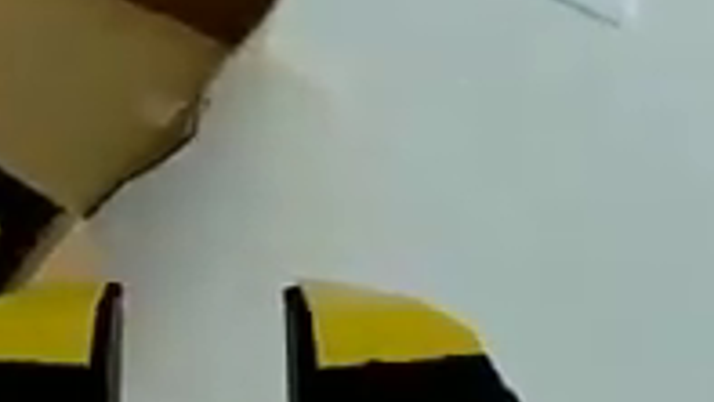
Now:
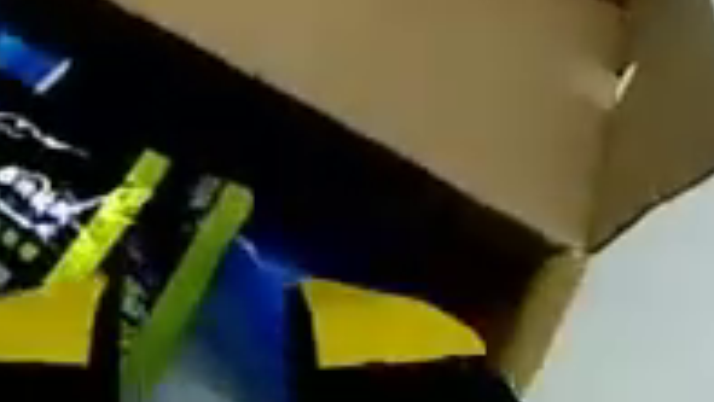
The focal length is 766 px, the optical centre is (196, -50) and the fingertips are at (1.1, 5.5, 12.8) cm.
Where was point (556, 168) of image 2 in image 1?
[92, 168]
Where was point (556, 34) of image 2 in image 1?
[158, 73]
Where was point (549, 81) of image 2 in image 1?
[123, 105]
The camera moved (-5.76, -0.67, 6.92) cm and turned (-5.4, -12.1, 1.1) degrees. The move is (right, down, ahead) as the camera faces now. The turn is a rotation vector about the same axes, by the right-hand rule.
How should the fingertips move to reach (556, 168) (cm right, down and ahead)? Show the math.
In image 1: (92, 168)
Lens distortion: too large to triangulate
Depth by eye ≈ 13.7 cm
Right of the camera ≈ 7.2 cm
Down from the camera ≈ 4.4 cm
Offset = (right, down, depth) - fingertips = (7.2, 4.4, 13.7) - (1.1, 5.5, 12.8) = (6.1, -1.1, 0.9) cm
Would closing now pinch that exact spot? no
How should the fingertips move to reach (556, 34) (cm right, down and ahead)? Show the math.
In image 1: (158, 73)
Lens distortion: too large to triangulate
Depth by eye ≈ 20.2 cm
Right of the camera ≈ 10.3 cm
Down from the camera ≈ 2.4 cm
Offset = (right, down, depth) - fingertips = (10.3, 2.4, 20.2) - (1.1, 5.5, 12.8) = (9.2, -3.1, 7.4) cm
Would closing now pinch that exact spot? no
